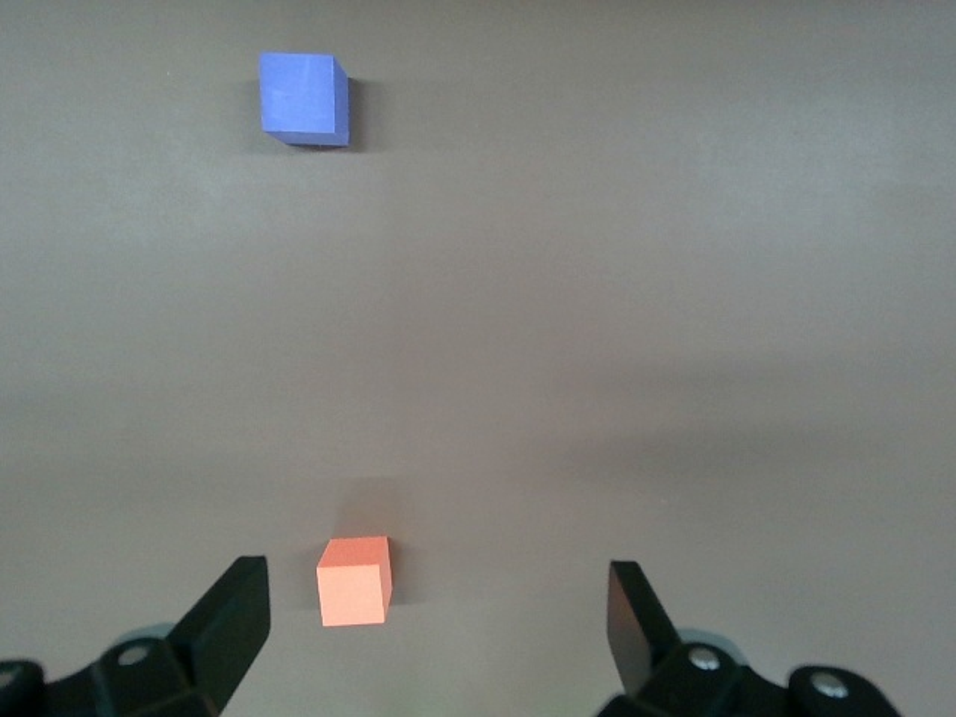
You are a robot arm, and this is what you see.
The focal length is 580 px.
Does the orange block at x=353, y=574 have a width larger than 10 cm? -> nope
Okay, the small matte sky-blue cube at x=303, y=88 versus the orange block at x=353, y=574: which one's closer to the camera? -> That's the small matte sky-blue cube.
